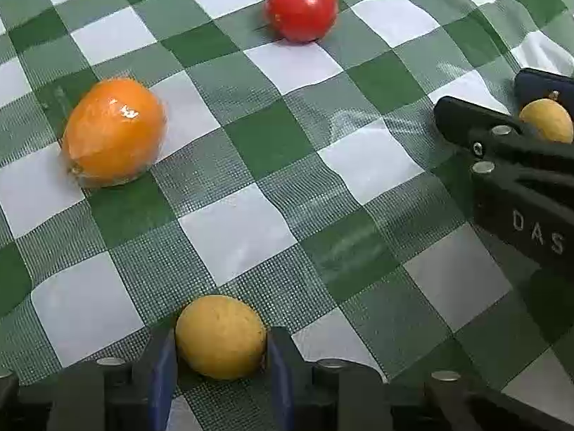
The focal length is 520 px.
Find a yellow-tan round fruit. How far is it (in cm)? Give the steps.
Location: (220, 338)
Edge pixels: (215, 380), (226, 296)
Size in pixels = sqrt((226 - 215)**2 + (380 - 296)**2) = 85 px
Physical size ~ 2.5 cm
Depth = focal length * physical size / size in pixels = 520 * 2.5 / 85 = 15.3 cm
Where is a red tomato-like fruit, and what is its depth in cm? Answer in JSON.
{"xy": [300, 9], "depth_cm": 20.8}
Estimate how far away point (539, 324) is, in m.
0.161
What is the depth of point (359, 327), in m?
0.166
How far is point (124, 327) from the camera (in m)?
0.170
